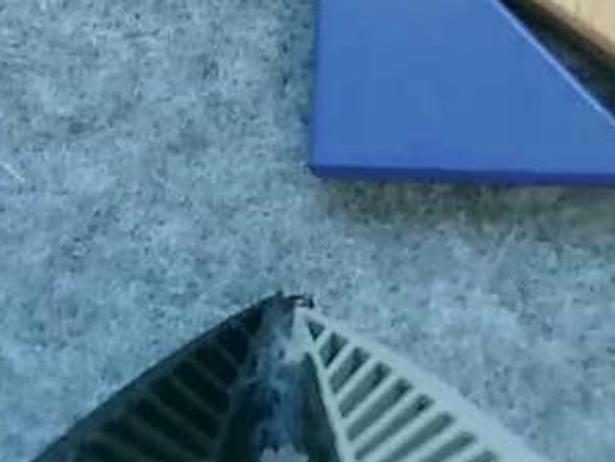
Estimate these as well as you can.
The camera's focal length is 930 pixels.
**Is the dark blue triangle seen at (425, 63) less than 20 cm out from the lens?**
Yep.

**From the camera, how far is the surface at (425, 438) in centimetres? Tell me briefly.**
Looks like 9.5 cm.

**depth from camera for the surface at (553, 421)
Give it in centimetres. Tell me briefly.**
About 12.7 cm.

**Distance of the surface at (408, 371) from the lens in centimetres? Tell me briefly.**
I'd estimate 10.5 cm.

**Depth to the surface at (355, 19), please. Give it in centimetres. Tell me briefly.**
Its depth is about 12.0 cm.

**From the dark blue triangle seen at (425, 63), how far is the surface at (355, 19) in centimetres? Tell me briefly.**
Estimated: 1.1 cm.

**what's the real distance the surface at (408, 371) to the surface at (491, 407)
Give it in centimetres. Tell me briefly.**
roughly 2.8 cm

